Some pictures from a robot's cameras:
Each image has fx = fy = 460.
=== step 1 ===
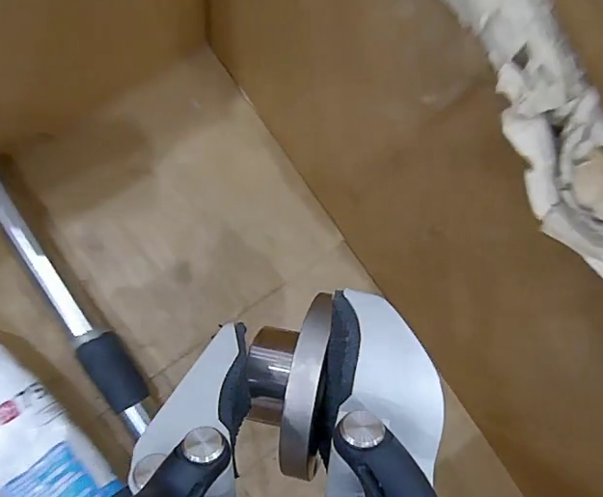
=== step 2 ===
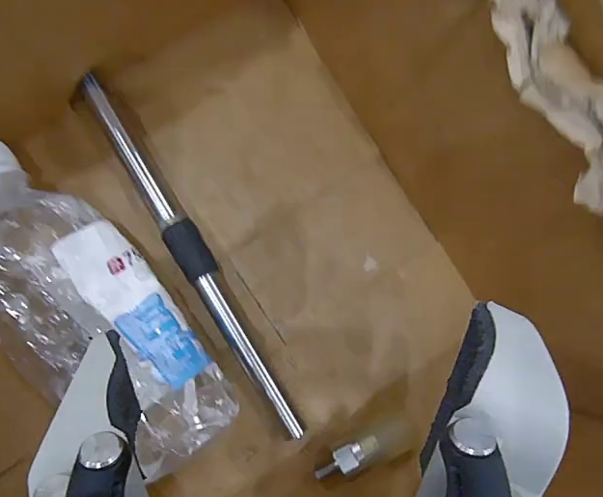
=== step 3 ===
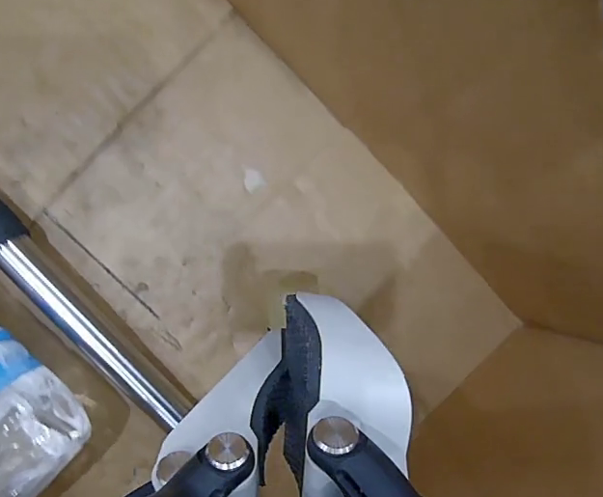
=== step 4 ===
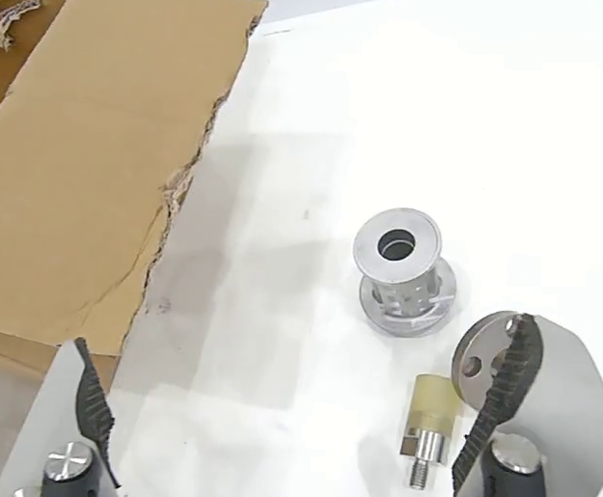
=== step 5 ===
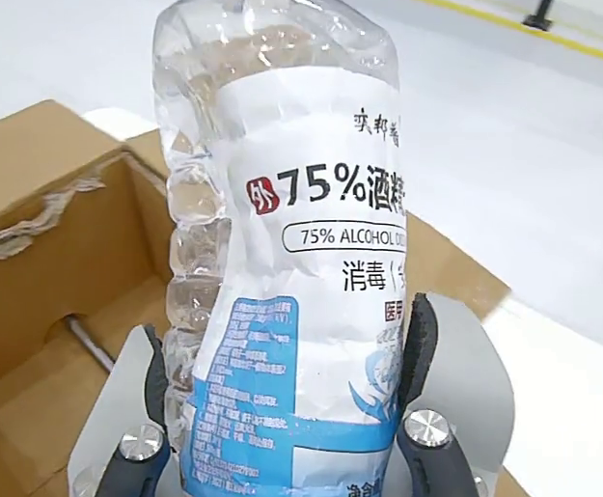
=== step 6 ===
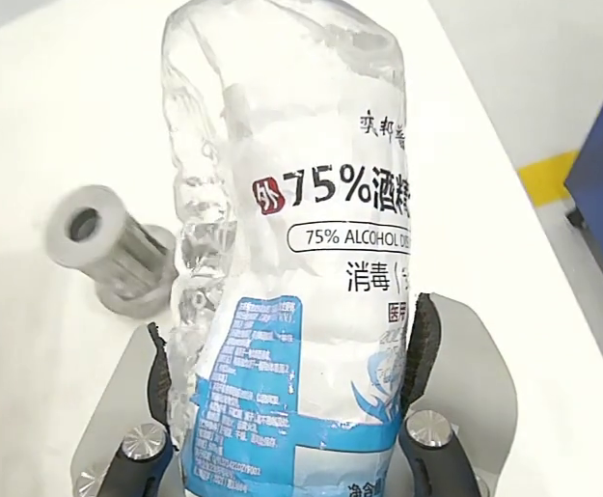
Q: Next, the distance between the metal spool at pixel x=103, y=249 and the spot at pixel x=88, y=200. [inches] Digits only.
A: 1.2
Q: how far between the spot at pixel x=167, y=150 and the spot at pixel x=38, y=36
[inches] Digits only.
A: 7.9
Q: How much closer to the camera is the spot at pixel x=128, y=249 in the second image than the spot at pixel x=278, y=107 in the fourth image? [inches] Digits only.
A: 7.7
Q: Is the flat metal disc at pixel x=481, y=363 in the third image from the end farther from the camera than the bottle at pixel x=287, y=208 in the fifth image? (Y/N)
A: Y
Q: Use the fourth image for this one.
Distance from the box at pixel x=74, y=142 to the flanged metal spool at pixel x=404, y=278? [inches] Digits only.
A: 7.4
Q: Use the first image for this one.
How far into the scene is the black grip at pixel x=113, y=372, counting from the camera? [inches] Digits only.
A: 7.7
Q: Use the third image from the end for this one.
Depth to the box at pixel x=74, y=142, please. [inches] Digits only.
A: 10.0
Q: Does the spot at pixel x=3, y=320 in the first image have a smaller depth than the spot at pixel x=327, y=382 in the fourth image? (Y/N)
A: Y
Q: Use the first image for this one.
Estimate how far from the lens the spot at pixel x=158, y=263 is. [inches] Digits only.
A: 9.0
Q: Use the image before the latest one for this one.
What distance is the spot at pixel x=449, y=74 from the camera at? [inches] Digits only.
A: 83.4
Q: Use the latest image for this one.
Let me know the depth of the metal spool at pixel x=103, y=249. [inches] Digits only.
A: 8.8
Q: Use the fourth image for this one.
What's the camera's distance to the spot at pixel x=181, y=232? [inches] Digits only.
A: 15.6
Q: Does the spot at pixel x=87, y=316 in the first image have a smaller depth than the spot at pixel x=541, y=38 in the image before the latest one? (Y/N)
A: Y
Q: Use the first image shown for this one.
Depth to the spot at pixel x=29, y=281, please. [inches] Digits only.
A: 8.5
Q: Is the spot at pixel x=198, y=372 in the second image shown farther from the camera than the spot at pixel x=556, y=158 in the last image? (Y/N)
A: N
